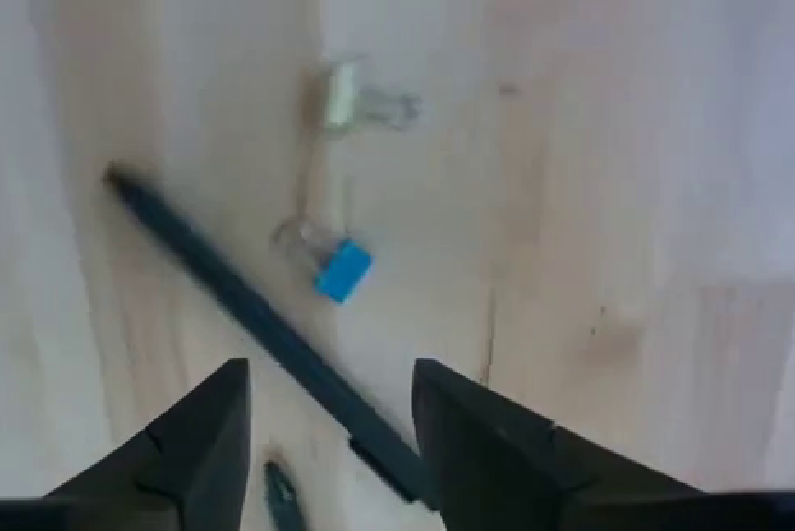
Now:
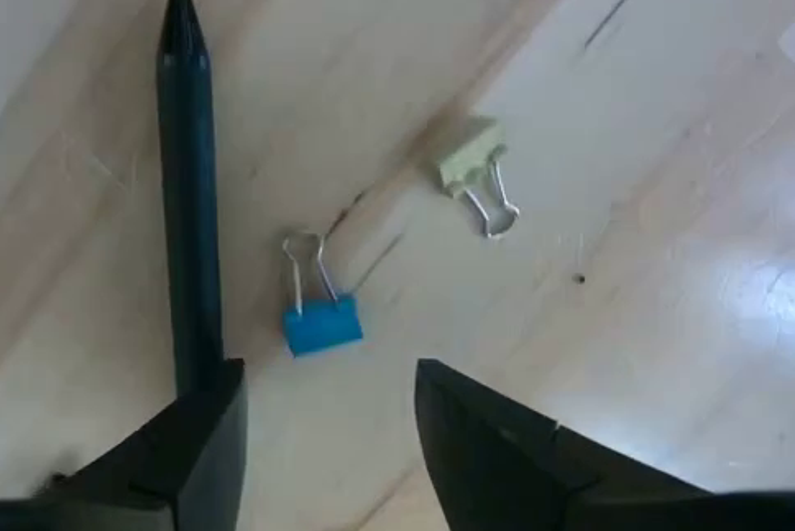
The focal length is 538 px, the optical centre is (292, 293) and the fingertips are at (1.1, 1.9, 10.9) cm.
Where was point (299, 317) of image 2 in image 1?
[325, 279]
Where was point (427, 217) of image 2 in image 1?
[355, 148]
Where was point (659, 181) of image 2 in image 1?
out of view
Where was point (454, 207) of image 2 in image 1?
[366, 129]
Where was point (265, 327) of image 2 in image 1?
[311, 296]
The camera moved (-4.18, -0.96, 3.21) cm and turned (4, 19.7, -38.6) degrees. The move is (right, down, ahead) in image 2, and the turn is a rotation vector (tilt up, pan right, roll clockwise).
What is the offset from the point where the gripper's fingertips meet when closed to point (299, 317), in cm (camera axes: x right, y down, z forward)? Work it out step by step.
Match in image 1: (325, 279)
Lens distortion: small
With the camera's turn undone = (325, 279) rotated by (-4, -19.7, 38.6) degrees = (139, 277)
Shift in x = 139 − 299 = -160 px
Pixels from centre = 139 − 292 = -153 px
Depth = (focal length × move right − pixels from centre × move ahead) ÷ shift = (538 × (-4.18) − (-153) × 3.21) ÷ (-160) = (-2248.84 − (-491.13)) ÷ (-160) = -1757.71 ÷ (-160) = 11.0 cm
Right of the camera = (x − centre x) × depth ÷ focal length = (299 − 292) × 11.0 ÷ 538 = 0.1 cm
Down from the camera = (y − centre y) × depth ÷ focal length = (317 − 293) × 11.0 ÷ 538 = 0.5 cm
From the fingertips = (right, down, depth) − fingertips = (0.1, 0.5, 11.0) − (1.1, 1.9, 10.9) = (-1.0, -1.4, 0.1) cm
Is that point where the fingertips would close? maybe
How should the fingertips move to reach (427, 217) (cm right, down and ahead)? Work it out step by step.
Match in image 1: (355, 148)
Lens distortion: small
With the camera's turn undone = (355, 148) rotated by (-4, -19.7, 38.6) degrees = (246, 196)
Shift in x = 246 − 427 = -181 px
Pixels from centre = 246 − 292 = -46 px
Depth = (focal length × move right − pixels from centre × move ahead) ÷ shift = (538 × (-4.18) − (-46) × 3.21) ÷ (-181) = (-2248.84 − (-147.66)) ÷ (-181) = -2101.18 ÷ (-181) = 11.6 cm
Right of the camera = (x − centre x) × depth ÷ focal length = (427 − 292) × 11.6 ÷ 538 = 2.9 cm
Down from the camera = (y − centre y) × depth ÷ focal length = (217 − 293) × 11.6 ÷ 538 = -1.6 cm
From the fingertips = (right, down, depth) − fingertips = (2.9, -1.6, 11.6) − (1.1, 1.9, 10.9) = (1.8, -3.5, 0.7) cm
Is that point where the fingertips would close? no
